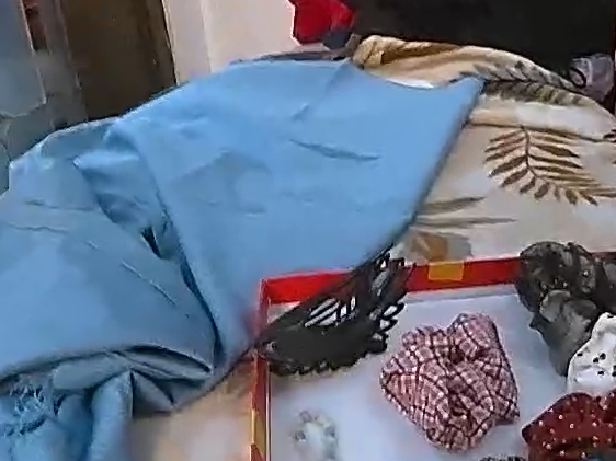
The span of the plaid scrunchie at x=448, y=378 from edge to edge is 6.6 centimetres.
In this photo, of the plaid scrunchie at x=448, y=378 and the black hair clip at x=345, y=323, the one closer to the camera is the plaid scrunchie.
